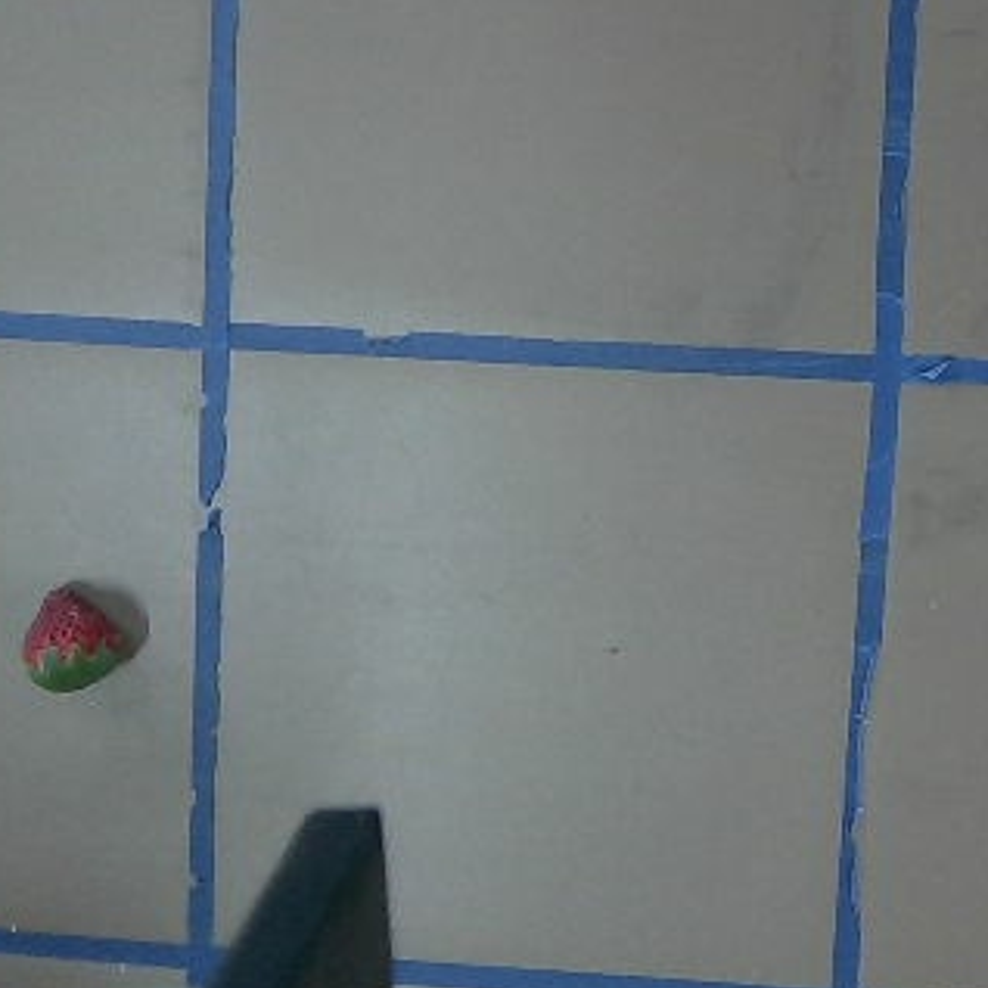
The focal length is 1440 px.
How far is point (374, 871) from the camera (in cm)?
14.1
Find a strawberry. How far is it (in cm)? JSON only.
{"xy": [76, 644], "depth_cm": 51.4}
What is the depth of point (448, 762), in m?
0.537
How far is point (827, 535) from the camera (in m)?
0.525
